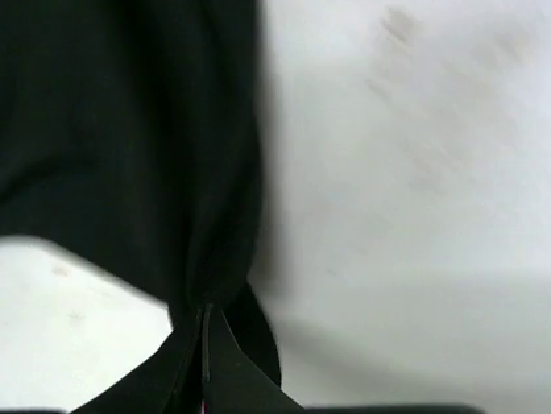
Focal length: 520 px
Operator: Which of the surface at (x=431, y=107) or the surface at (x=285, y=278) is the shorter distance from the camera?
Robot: The surface at (x=431, y=107), it seems.
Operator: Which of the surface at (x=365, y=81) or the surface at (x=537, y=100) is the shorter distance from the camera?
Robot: The surface at (x=537, y=100), it seems.
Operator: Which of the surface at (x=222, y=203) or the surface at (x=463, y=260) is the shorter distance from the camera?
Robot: The surface at (x=463, y=260), it seems.
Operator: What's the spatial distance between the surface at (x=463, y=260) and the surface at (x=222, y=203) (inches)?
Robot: Straight line: 3.1 in.
